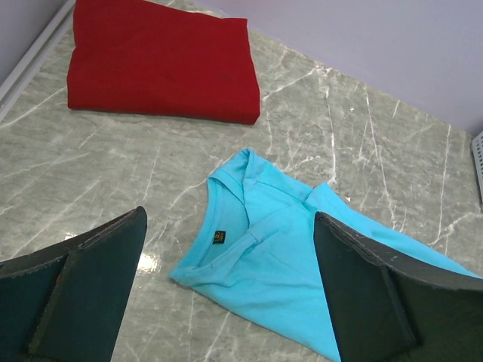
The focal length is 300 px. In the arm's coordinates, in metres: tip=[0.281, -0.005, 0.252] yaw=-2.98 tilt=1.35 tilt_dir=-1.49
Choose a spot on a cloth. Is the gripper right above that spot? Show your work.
Cloth: at (149, 58)
Going straight down, the gripper lands at: (165, 279)
Error right in the image ≈ -0.065 m
Error up in the image ≈ 0.298 m
Image right, in the arm's axes = (cos(yaw), sin(yaw)) = (cos(-2.98), sin(-2.98)) = (-0.987, -0.161)
Image up, in the arm's axes = (-sin(yaw), cos(yaw)) = (0.161, -0.987)
Move = error right × image right + error up × image up = -0.065 × (-0.987, -0.161) + 0.298 × (0.161, -0.987) = (0.112, -0.284) m
New position = tip + move = (0.281, -0.005) + (0.112, -0.284) = (0.393, -0.289) m
Distance to move = √(0.112² + (-0.284)²) = 0.305 m
Lined up (within 0.02 m)? 0.305 ≥ 0.02, so no
